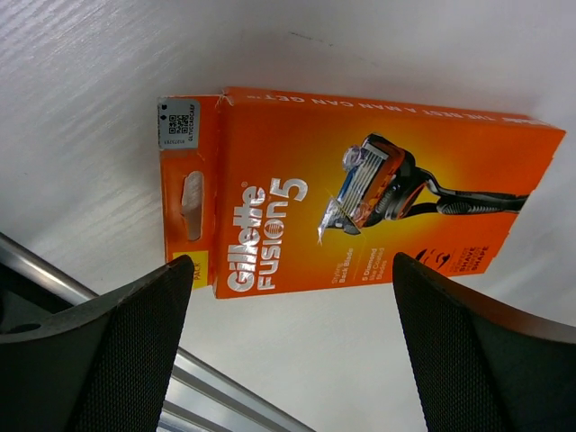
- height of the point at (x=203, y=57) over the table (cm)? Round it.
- Approx. 0 cm.
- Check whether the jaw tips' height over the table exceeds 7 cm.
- No.
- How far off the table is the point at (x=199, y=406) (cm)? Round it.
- Approx. 0 cm.
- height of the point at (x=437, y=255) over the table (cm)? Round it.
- Approx. 2 cm.
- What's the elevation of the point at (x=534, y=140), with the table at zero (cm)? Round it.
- Approx. 2 cm.
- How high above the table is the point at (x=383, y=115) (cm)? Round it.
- Approx. 2 cm.
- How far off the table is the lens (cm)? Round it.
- Approx. 15 cm.
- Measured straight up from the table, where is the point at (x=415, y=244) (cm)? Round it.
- Approx. 2 cm.
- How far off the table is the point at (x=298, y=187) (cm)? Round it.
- Approx. 2 cm.
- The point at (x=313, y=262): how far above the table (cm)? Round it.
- Approx. 2 cm.
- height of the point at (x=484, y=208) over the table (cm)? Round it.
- Approx. 2 cm.
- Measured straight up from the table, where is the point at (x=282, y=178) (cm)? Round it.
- Approx. 2 cm.
